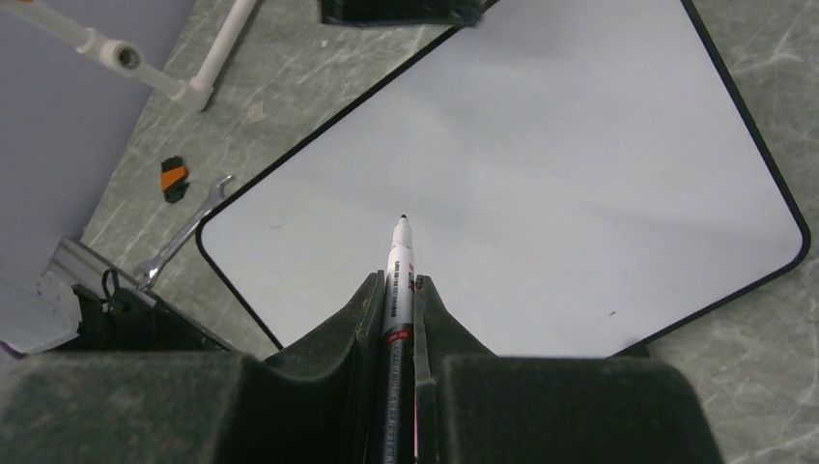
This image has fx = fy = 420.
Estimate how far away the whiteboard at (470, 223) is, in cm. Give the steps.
True size ≈ 41.1 cm
Edges: (268, 328), (734, 88)
Size in the image = √((734 - 268)² + (328 - 88)²) = 524 px
Distance from the camera = focal length · true size / size in the image = 420 · 41.1 / 524 = 32.9 cm
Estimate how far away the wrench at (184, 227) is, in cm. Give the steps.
True size ≈ 21.8 cm
Edges: (138, 284), (227, 175)
Size in the image = √((227 - 138)² + (284 - 175)²) = 141 px
Distance from the camera = focal length · true size / size in the image = 420 · 21.8 / 141 = 64.9 cm
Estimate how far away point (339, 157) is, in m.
0.336
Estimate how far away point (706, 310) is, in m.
0.340
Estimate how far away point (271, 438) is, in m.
0.032
